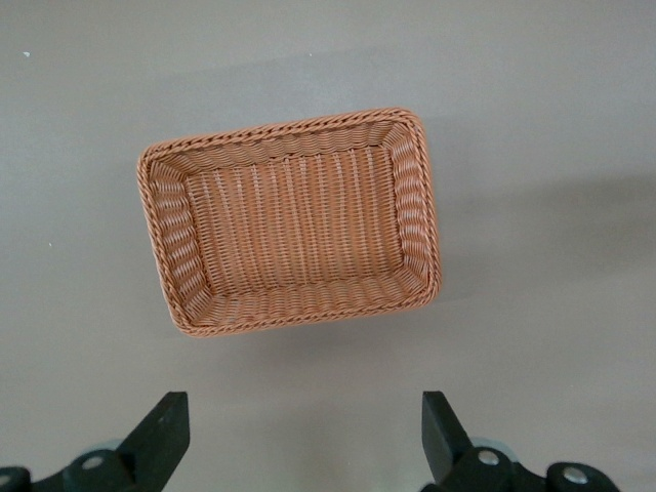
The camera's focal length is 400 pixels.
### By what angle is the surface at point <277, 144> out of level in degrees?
Approx. 64°

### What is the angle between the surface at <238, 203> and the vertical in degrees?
Approx. 90°

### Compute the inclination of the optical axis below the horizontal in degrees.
Approx. 80°

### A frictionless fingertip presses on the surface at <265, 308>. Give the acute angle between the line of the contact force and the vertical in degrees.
Approx. 66°

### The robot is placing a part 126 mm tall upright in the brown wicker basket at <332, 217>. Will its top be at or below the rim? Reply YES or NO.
NO

